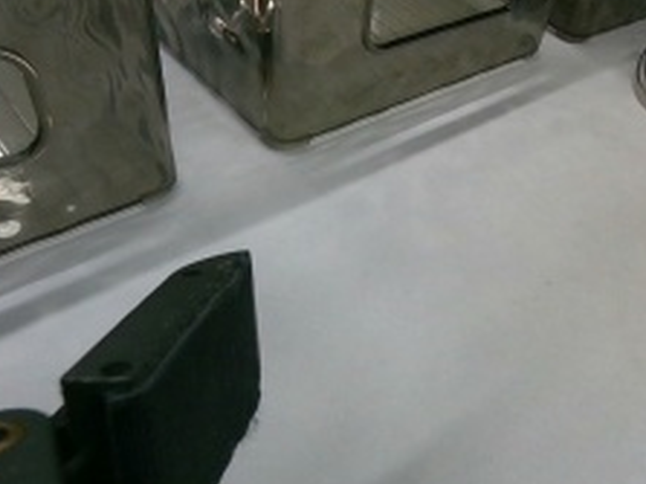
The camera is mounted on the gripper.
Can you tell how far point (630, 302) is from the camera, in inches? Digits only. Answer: 7.3
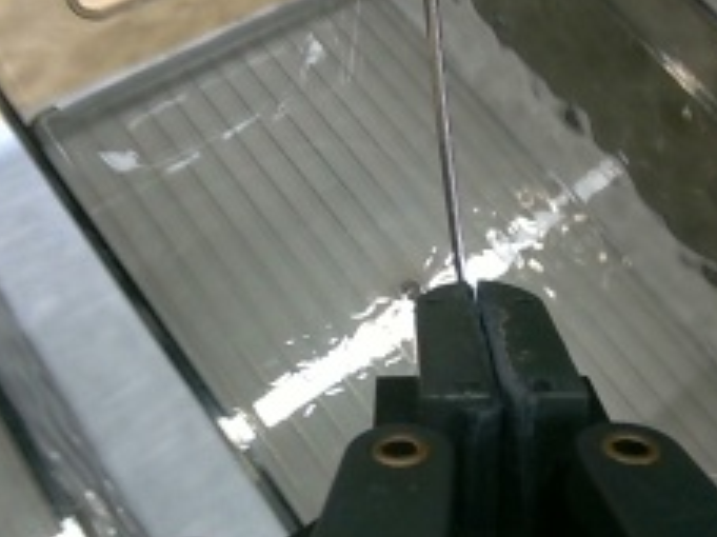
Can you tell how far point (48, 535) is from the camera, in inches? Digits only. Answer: 7.7
